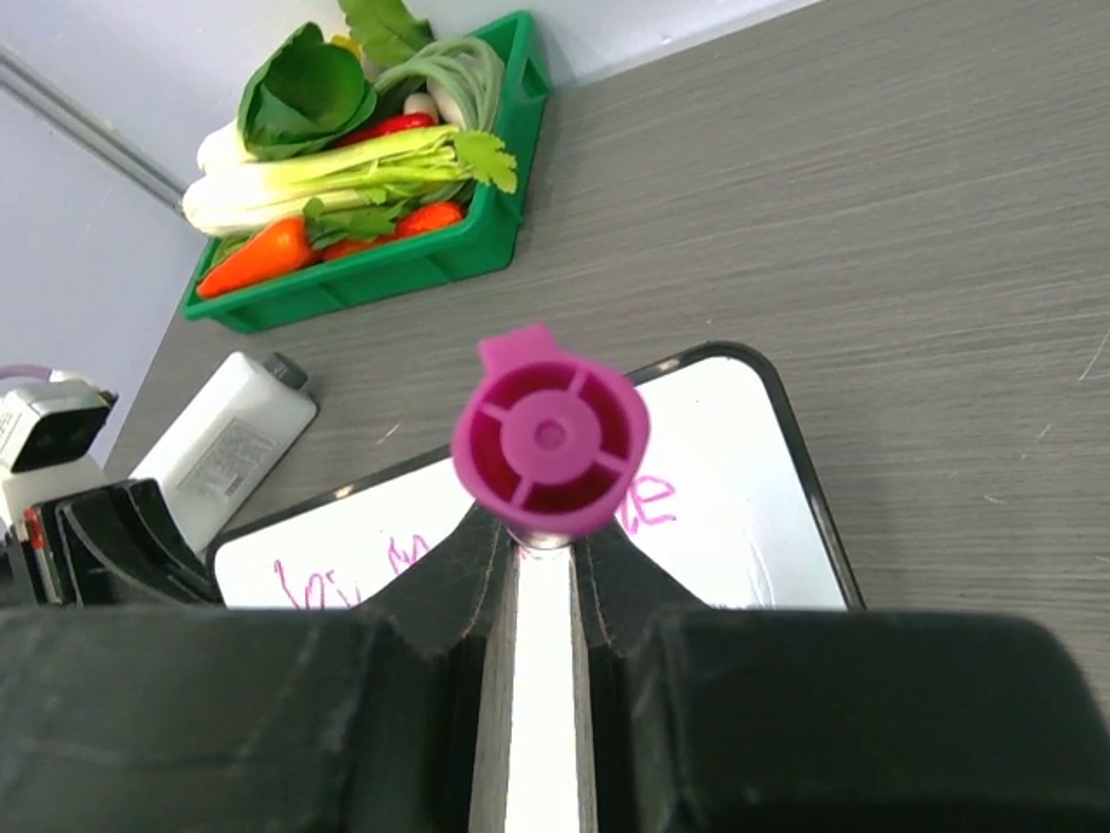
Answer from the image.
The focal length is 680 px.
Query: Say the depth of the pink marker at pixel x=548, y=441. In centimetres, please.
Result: 5.8 centimetres.
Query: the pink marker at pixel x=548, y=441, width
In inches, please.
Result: 0.6 inches.
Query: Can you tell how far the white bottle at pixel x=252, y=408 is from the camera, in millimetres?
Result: 533 millimetres.
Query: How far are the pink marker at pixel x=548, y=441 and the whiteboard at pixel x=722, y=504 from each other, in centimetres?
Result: 19.3 centimetres.
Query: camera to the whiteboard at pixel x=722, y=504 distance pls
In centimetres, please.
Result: 23.9 centimetres.
